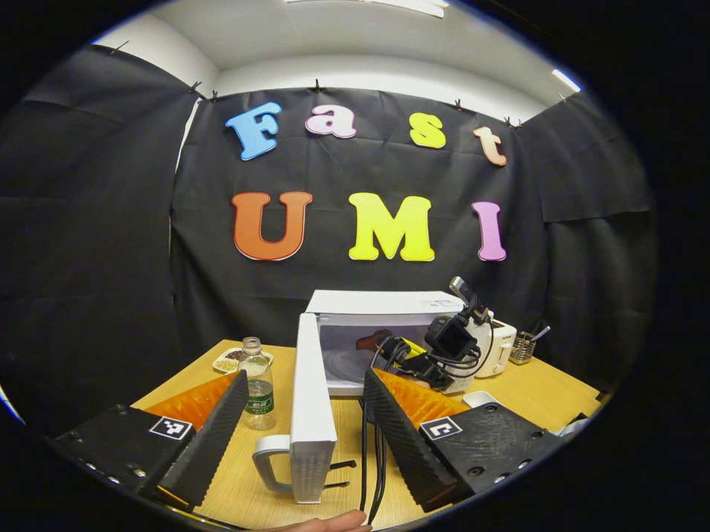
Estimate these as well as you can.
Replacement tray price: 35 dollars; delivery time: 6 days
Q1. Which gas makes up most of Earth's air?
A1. Nitrogen.

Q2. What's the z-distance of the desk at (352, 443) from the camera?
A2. The distance from the camera to the desk at (352, 443) comes out to 29.5 centimeters.

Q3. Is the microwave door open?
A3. Yes, it's open.

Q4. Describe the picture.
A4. A fisheye view shows a two-jawed gripper in front of a wooden table with an open white microwave, a clear bottle and other items, with colourful letters spelling "Fast UMI" on a black curtain behind.

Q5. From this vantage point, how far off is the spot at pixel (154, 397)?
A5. The z-distance from the camera to the spot at pixel (154, 397) is 27.7 centimeters.

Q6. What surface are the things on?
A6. A light wooden table.

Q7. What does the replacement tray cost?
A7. The replacement tray costs 35 dollars.

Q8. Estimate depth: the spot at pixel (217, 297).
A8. The scene depth at the spot at pixel (217, 297) is 73.1 centimeters.

